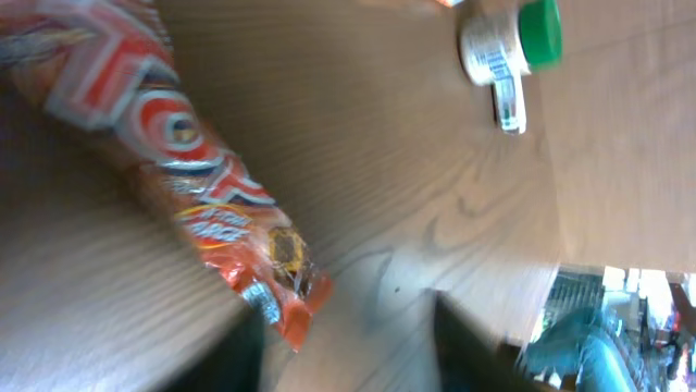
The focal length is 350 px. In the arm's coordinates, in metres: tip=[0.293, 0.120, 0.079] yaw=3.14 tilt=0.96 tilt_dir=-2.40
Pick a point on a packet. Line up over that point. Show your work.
Packet: pixel (88, 63)
Where the gripper would land: (197, 293)
Offset right in the image ≈ -0.055 m
Offset up in the image ≈ 0.076 m
Image right, in the arm's axes = (cos(yaw), sin(yaw)) = (cos(3.14), sin(3.14)) = (-1.000, 0.002)
Image up, in the arm's axes = (-sin(yaw), cos(yaw)) = (-0.002, -1.000)
Move = offset right * image right + offset up * image up = -0.055 * (-1.000, 0.002) + 0.076 * (-0.002, -1.000) = (0.055, -0.076) m
Target = tip + move = (0.293, 0.120) + (0.055, -0.076) = (0.348, 0.044) m
Distance to move = sqrt(0.055^2 + (-0.076)^2) = 0.094 m
Lined up to begin with (within 0.02 m)? 0.094 >= 0.02, so no
